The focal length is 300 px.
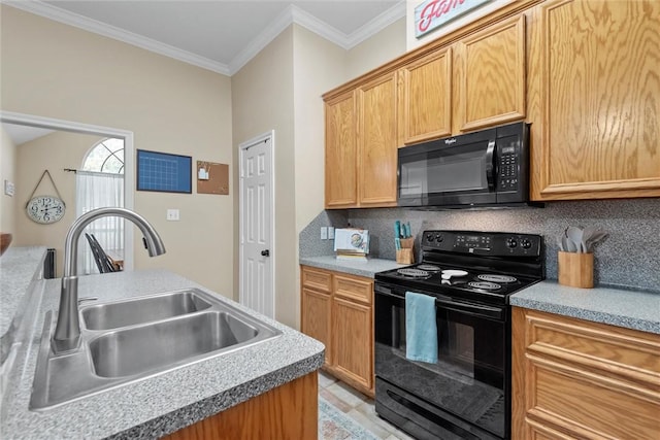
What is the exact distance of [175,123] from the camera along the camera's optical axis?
3.26 metres

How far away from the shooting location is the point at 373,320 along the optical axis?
6.54 feet

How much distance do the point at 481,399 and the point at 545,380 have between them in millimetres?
308

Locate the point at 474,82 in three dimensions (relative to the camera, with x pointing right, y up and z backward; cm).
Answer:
(86, 82, -179)

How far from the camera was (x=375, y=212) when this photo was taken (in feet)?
9.08

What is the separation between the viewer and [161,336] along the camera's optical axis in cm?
102

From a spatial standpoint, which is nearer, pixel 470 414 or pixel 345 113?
pixel 470 414

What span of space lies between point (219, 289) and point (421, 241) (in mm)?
2425

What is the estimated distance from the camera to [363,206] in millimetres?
2508

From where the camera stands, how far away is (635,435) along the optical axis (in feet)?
3.55

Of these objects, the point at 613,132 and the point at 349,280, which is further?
the point at 349,280

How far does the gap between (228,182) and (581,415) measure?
11.5 feet

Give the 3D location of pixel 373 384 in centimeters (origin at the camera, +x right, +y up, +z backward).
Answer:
(29, -110, -201)

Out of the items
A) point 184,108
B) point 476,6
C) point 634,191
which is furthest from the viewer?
point 184,108

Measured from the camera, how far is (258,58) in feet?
10.3

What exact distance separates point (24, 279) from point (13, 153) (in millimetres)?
2417

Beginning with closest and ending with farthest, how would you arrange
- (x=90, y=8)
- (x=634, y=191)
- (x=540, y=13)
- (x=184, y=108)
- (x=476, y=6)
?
(x=634, y=191), (x=540, y=13), (x=476, y=6), (x=90, y=8), (x=184, y=108)

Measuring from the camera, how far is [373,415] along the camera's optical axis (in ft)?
6.36

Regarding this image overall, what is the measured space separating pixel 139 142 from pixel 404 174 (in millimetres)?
2651

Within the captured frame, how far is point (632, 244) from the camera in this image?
1509 mm

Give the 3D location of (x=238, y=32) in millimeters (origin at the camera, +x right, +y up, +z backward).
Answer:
(-890, 1831, -2936)

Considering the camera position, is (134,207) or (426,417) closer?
(426,417)

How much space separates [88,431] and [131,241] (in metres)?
2.98
